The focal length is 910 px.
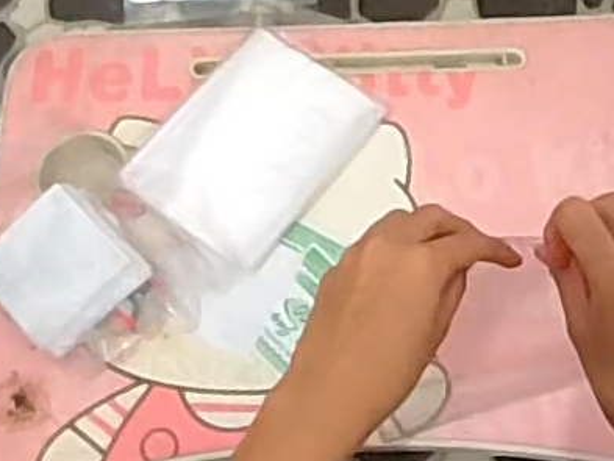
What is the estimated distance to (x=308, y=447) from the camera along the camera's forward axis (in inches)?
15.19

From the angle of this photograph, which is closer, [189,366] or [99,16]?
[189,366]

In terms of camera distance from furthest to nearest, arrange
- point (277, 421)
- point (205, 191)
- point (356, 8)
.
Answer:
point (356, 8), point (205, 191), point (277, 421)

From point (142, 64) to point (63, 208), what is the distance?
157 mm

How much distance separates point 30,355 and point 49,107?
8.34 inches

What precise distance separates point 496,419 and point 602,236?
0.266 m

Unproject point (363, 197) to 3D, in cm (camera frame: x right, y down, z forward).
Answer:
(4.4, -2.6, 71.2)

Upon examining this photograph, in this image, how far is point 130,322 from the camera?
0.670m

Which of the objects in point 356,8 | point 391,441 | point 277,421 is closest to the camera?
point 277,421

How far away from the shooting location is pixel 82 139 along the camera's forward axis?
746 millimetres

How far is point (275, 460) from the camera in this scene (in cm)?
38.4

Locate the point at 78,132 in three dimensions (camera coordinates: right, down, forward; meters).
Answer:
(-0.185, -0.080, 0.751)

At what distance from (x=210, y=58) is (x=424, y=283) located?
1.433ft

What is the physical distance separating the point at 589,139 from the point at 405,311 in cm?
37.1

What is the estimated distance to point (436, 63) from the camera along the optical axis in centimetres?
77.0

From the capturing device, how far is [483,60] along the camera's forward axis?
2.493 feet

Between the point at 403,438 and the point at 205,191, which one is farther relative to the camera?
the point at 205,191

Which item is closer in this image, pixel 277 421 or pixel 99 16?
pixel 277 421

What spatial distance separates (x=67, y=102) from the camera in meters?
0.762

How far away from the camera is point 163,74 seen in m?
0.776

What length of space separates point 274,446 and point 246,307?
11.75 inches

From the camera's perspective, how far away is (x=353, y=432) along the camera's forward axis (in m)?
0.391

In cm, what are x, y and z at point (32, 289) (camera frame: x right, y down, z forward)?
(-19.7, 4.3, 66.6)
